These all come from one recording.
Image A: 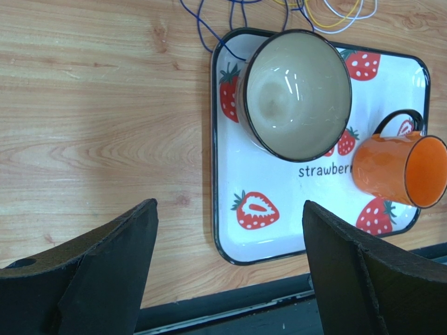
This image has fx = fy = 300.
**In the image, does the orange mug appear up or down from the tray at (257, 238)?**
up

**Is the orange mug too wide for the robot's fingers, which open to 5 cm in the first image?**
Yes

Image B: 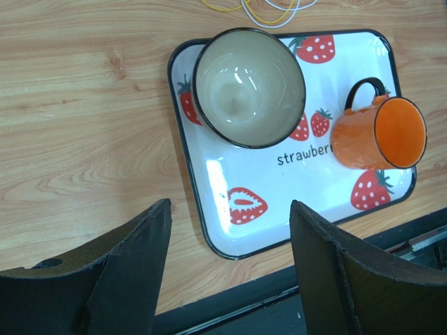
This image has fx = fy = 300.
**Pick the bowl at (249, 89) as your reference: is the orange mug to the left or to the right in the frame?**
right

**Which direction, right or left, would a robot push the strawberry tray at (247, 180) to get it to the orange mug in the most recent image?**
right

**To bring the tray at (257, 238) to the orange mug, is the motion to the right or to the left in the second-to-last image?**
right

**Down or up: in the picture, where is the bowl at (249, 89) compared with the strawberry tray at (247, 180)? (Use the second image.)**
up

